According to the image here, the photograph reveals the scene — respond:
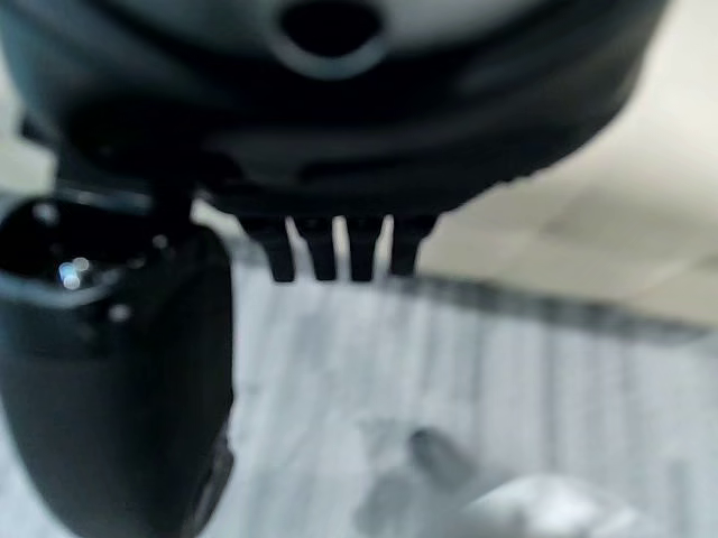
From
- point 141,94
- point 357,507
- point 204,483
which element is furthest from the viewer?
point 357,507

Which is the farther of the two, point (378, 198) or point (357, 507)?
point (357, 507)

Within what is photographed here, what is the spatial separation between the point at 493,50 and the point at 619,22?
0.020 metres

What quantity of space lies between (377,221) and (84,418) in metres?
0.082

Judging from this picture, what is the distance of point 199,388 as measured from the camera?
0.255 ft

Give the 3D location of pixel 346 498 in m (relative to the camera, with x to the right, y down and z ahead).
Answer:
(-0.019, 0.334, 0.522)

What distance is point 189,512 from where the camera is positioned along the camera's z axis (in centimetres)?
8.7

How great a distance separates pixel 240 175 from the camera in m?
0.060

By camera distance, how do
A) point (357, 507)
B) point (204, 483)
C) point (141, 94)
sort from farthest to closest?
point (357, 507) → point (204, 483) → point (141, 94)

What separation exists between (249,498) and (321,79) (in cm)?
63.2

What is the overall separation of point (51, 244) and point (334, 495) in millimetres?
572

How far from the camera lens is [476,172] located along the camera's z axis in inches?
2.53

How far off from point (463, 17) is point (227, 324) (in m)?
0.077

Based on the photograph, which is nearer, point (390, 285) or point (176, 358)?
point (176, 358)

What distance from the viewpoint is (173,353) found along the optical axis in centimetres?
6.9

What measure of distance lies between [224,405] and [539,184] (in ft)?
1.100

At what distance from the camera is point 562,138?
61 millimetres

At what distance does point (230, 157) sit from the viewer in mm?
57

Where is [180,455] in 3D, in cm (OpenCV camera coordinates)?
(-4.1, 4.0, 7.7)

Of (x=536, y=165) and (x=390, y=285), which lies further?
(x=390, y=285)

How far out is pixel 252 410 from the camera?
1.893 feet

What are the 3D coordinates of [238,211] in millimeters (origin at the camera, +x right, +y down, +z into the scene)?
(-26, -15, 72)

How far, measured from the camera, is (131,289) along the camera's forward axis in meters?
0.060
